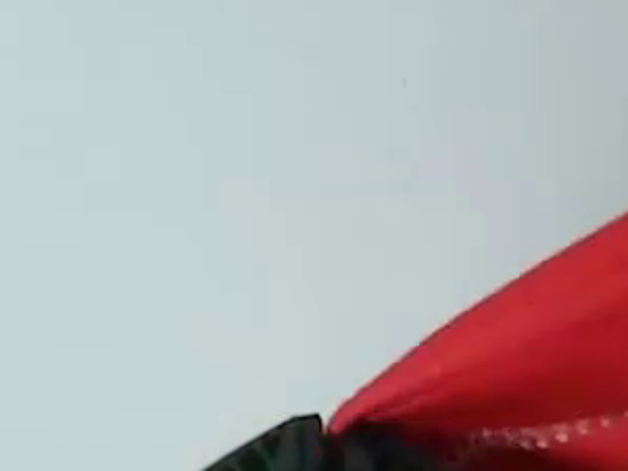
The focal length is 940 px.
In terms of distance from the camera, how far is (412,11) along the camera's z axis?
1.379 ft

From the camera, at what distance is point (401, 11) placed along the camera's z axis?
419 millimetres

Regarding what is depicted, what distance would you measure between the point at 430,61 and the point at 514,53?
0.136 feet

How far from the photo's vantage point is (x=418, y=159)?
17.96 inches

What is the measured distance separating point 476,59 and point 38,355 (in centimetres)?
25.2

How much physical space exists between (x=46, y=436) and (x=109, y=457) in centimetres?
3.5

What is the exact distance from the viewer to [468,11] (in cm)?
42.6

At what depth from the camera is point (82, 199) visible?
0.428 m

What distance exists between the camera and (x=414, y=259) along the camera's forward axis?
0.482 m

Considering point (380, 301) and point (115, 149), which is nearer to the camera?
point (115, 149)

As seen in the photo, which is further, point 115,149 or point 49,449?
point 49,449

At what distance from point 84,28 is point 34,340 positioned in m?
0.153

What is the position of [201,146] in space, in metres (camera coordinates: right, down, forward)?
(-0.050, -0.039, 0.428)

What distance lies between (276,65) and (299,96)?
0.018 metres

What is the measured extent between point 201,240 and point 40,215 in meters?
0.072

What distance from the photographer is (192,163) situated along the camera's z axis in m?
0.432

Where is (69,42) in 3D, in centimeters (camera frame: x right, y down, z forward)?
(-9.8, -7.8, 39.7)

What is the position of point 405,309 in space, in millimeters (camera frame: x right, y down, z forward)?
(49, 39, 495)

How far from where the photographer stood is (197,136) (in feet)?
1.397

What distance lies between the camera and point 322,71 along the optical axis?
0.424 meters
